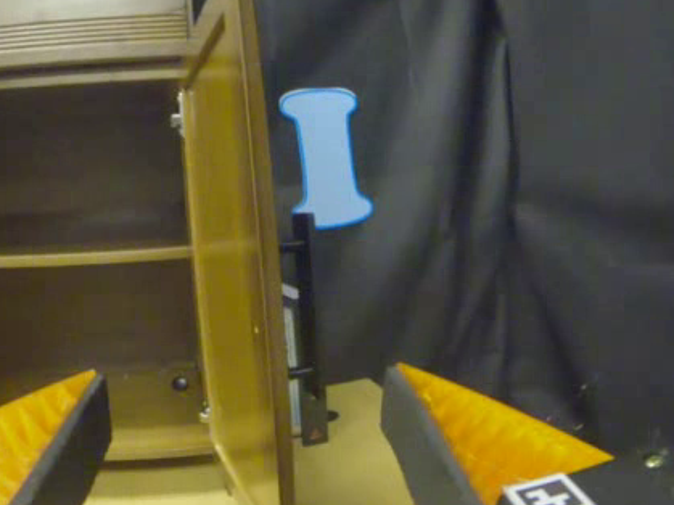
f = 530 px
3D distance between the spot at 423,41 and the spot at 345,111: 27 centimetres
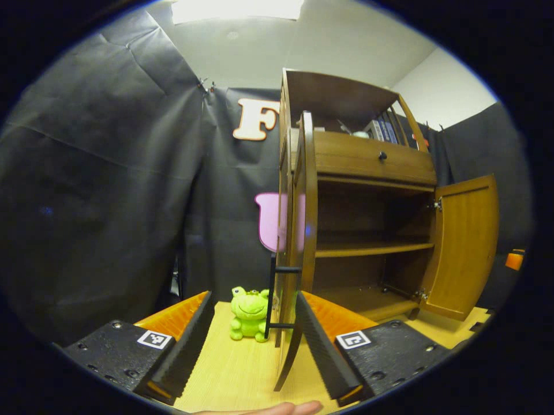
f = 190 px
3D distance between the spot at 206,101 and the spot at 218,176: 54 centimetres
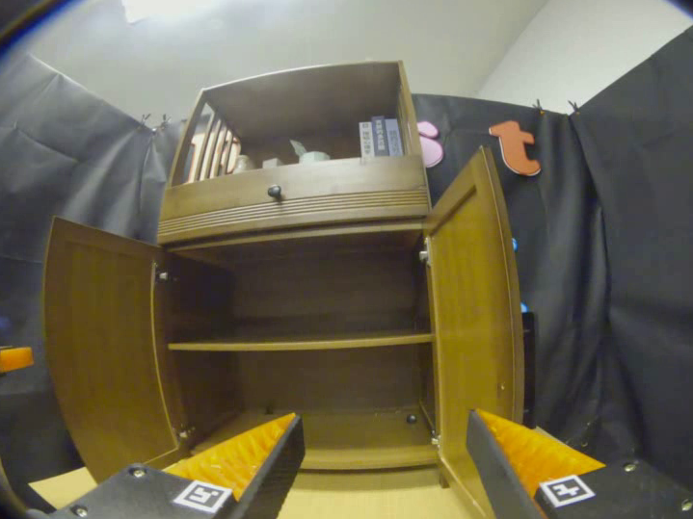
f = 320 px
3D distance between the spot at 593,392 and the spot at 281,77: 156 centimetres
